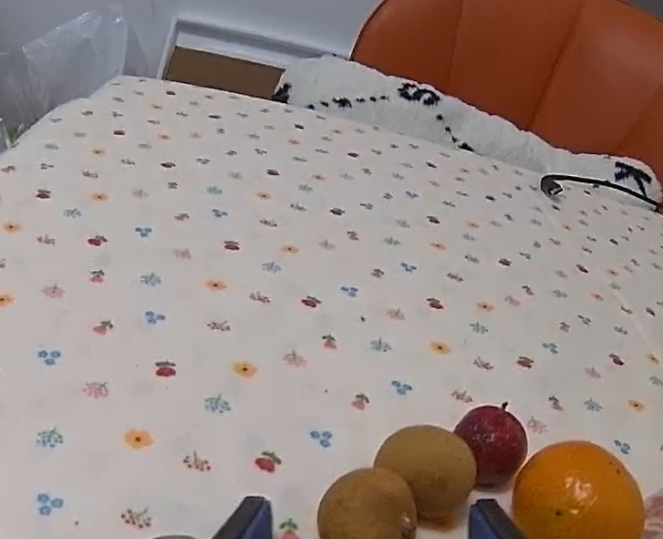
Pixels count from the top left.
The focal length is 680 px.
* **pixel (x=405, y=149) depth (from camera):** 450 millimeters
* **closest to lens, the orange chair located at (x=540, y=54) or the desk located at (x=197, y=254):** the desk
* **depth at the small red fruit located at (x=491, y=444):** 191 millimeters
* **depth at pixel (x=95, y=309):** 223 millimeters
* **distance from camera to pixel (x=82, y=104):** 377 millimeters
